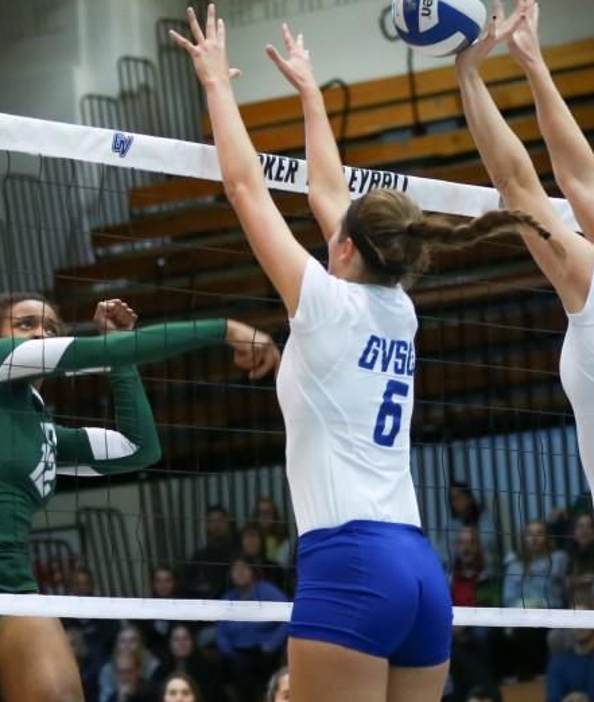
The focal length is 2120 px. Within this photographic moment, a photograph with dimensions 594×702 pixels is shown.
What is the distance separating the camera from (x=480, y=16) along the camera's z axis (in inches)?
244

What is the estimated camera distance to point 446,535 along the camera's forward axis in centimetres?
1448

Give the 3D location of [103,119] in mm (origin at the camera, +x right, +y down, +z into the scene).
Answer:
(-1756, -2097, 19241)

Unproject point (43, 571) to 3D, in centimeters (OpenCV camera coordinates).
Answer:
(-196, 171, 1633)

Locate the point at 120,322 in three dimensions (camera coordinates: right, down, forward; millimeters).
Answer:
(-504, -81, 6051)

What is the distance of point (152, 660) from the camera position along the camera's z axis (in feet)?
48.8

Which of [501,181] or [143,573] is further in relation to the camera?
[143,573]

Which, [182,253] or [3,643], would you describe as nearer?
[3,643]

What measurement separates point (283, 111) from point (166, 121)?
1102mm

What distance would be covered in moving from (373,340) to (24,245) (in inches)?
585

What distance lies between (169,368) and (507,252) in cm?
289

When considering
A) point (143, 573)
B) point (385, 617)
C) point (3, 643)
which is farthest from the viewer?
point (143, 573)

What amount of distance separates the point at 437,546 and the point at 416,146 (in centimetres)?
417

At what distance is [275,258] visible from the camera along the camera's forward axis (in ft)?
16.7

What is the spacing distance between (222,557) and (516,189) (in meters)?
9.81

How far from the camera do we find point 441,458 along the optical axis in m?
12.3

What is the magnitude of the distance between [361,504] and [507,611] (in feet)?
6.34

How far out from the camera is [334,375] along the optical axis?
16.6 ft

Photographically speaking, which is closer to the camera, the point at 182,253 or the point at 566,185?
the point at 566,185

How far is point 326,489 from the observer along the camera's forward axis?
5030 mm

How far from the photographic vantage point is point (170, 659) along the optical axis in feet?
49.5

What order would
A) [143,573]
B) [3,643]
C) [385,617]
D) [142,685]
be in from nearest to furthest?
1. [385,617]
2. [3,643]
3. [142,685]
4. [143,573]

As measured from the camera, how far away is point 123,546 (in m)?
17.8
